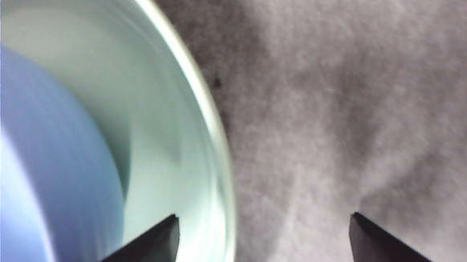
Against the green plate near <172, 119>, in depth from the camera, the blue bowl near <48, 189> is closer.
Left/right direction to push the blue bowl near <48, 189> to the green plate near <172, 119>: right.
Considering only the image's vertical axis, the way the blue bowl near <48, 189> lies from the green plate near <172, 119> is down.
